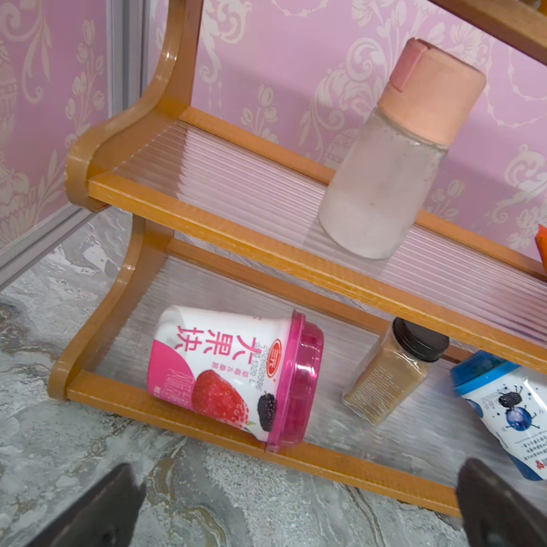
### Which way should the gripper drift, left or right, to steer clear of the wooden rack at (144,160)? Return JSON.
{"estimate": "right"}

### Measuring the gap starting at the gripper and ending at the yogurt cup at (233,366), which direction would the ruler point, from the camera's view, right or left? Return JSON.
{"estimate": "left"}

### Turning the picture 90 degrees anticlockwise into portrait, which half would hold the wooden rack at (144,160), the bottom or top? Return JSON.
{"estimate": "bottom"}

